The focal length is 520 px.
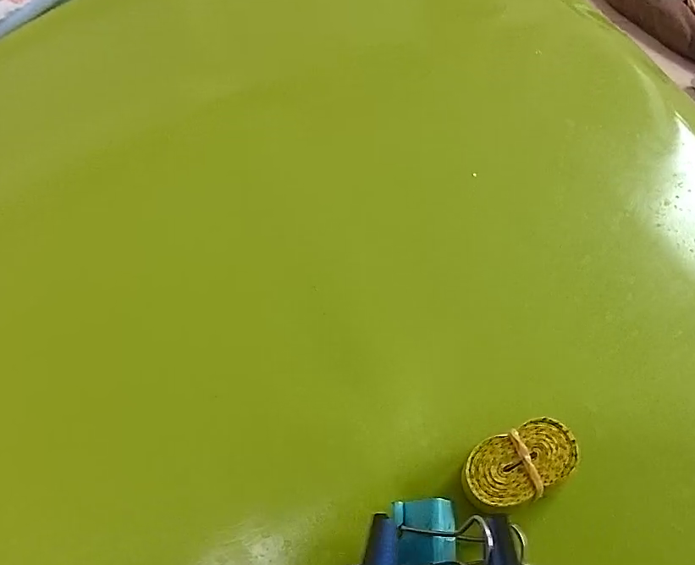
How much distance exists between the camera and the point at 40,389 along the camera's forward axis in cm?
15.3

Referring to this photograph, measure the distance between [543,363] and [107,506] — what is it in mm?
136

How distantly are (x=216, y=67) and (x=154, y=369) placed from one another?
0.520ft

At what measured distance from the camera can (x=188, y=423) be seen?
0.14 m

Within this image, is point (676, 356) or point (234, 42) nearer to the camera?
point (676, 356)

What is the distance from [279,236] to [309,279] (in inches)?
0.83

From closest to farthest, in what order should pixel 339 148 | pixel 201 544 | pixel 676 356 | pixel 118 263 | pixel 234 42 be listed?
pixel 201 544, pixel 676 356, pixel 118 263, pixel 339 148, pixel 234 42

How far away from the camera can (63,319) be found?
0.546 feet

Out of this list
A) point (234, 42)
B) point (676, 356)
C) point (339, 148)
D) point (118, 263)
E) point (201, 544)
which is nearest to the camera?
point (201, 544)

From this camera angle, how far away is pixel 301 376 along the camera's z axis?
147mm

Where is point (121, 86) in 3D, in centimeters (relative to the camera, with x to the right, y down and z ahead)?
(-11.9, -10.7, 24.2)

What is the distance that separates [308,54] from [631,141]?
15.3 cm

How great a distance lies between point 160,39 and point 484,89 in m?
0.18

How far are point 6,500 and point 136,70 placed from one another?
0.696ft

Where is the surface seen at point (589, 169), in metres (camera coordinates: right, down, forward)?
(0.093, -0.049, 0.189)

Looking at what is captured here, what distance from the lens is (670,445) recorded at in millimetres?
127

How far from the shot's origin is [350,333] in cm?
15.4

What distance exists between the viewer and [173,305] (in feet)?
0.54

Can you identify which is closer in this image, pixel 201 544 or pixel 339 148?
pixel 201 544

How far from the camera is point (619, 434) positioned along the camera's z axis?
130 mm

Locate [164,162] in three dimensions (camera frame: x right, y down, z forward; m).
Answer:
(-0.076, -0.052, 0.203)

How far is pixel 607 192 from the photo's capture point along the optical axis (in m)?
0.18
